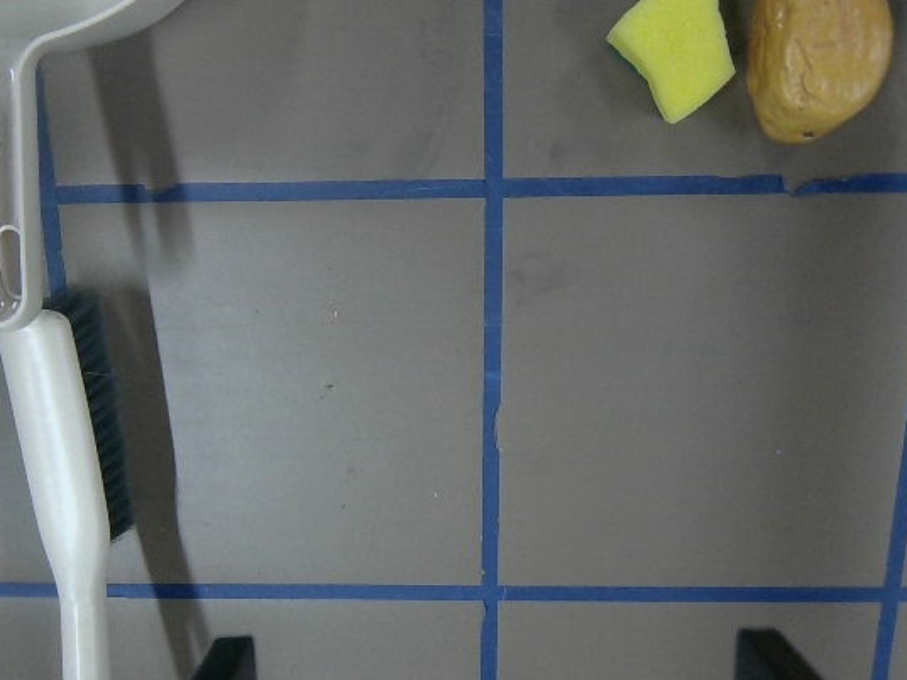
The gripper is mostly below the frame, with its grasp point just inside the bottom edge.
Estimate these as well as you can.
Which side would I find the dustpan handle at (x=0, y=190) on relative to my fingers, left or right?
Left.

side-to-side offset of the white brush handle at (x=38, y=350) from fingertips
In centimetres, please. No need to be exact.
Left: 21 cm.

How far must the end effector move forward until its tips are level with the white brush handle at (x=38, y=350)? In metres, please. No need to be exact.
0.23 m.

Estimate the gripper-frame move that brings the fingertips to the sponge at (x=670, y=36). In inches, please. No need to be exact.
Right: 4 in, then up: 8 in, then forward: 9 in.

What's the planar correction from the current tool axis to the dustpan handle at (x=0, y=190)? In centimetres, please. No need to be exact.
Left: 21 cm, then up: 12 cm.

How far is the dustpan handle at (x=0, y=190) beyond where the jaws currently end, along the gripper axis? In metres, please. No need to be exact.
0.21 m.

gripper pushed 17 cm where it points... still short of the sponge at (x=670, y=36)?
Yes.

